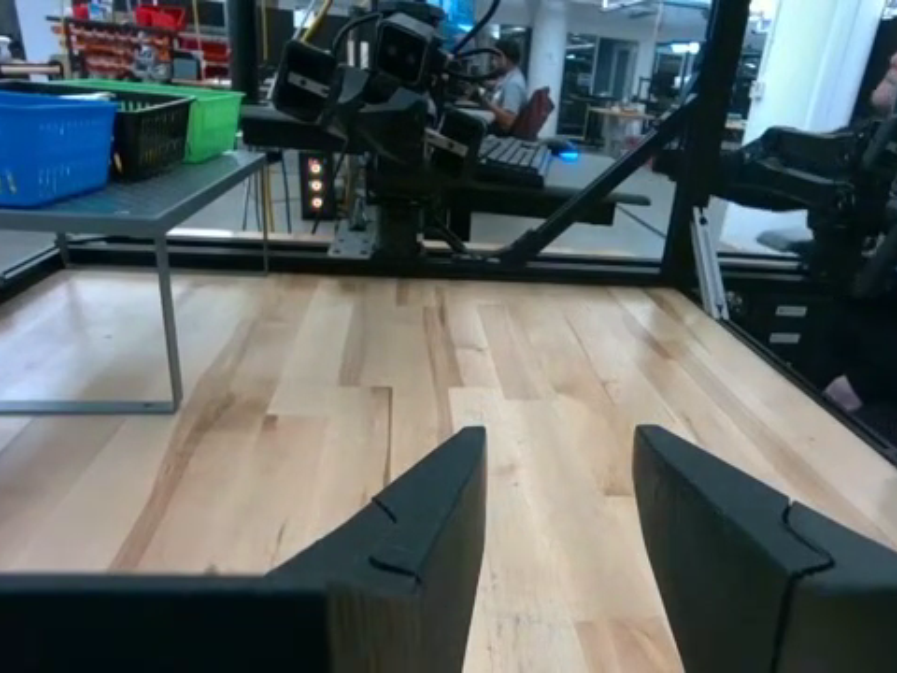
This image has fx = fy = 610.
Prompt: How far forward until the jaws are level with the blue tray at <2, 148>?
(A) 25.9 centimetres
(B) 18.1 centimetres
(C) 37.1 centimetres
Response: (A)

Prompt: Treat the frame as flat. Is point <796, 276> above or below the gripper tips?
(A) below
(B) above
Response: (B)

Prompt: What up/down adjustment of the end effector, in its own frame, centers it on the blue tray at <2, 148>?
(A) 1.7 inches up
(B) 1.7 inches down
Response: (A)

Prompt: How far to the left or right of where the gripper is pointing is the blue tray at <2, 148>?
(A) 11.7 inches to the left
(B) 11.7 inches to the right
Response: (A)

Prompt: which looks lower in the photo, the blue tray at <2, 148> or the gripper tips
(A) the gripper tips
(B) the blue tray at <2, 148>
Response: (A)

